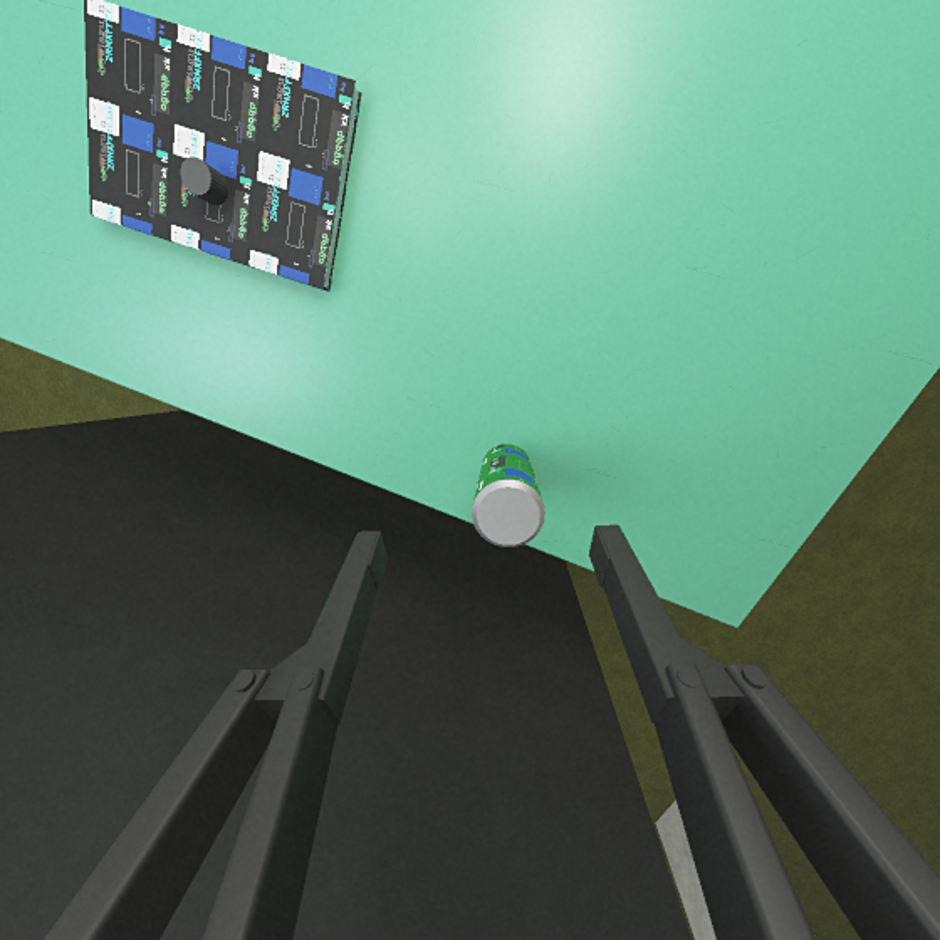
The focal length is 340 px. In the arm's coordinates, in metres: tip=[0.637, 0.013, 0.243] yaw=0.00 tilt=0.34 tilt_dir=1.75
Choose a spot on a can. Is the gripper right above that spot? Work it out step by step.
Can: pixel (507, 497)
Where the gripper would land: (496, 432)
Offset right in the image ≈ 0.009 m
Offset up in the image ≈ -0.023 m
Image right, in the arm's axes = (cos(yaw), sin(yaw)) = (cos(0.00), sin(0.00)) = (1.000, 0.000)
Image up, in the arm's axes = (-sin(yaw), cos(yaw)) = (0.000, 1.000)
Move = offset right × image right + offset up × image up = 0.009 × (1.000, 0.000) + (-0.023) × (0.000, 1.000) = (0.009, -0.023) m
New position = tip + move = (0.637, 0.013) + (0.009, -0.023) = (0.646, -0.010) m
Length of the move = √(0.009² + (-0.023)²) = 0.025 m
Lined up (within 0.02 m)? 0.025 ≥ 0.02, so no
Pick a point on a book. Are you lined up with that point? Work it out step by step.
Book: pixel (224, 121)
Where the gripper would land: (496, 432)
Offset right in the image ≈ -0.231 m
Offset up in the image ≈ 0.281 m
Image right, in the arm's axes = (cos(yaw), sin(yaw)) = (cos(0.00), sin(0.00)) = (1.000, 0.000)
Image up, in the arm's axes = (-sin(yaw), cos(yaw)) = (0.000, 1.000)
Move = offset right × image right + offset up × image up = -0.231 × (1.000, 0.000) + 0.281 × (0.000, 1.000) = (-0.231, 0.281) m
New position = tip + move = (0.637, 0.013) + (-0.231, 0.281) = (0.406, 0.294) m
Length of the move = √((-0.231)² + 0.281²) = 0.364 m
Lined up (within 0.02 m)? 0.364 ≥ 0.02, so no
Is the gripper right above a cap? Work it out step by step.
Cap: pixel (203, 180)
Where the gripper would land: (496, 432)
Offset right in the image ≈ -0.246 m
Offset up in the image ≈ 0.230 m
Image right, in the arm's axes = (cos(yaw), sin(yaw)) = (cos(0.00), sin(0.00)) = (1.000, 0.000)
Image up, in the arm's axes = (-sin(yaw), cos(yaw)) = (0.000, 1.000)
Move = offset right × image right + offset up × image up = -0.246 × (1.000, 0.000) + 0.230 × (0.000, 1.000) = (-0.246, 0.230) m
New position = tip + move = (0.637, 0.013) + (-0.246, 0.230) = (0.391, 0.243) m
Length of the move = √((-0.246)² + 0.230²) = 0.337 m
Lined up (within 0.02 m)? 0.337 ≥ 0.02, so no
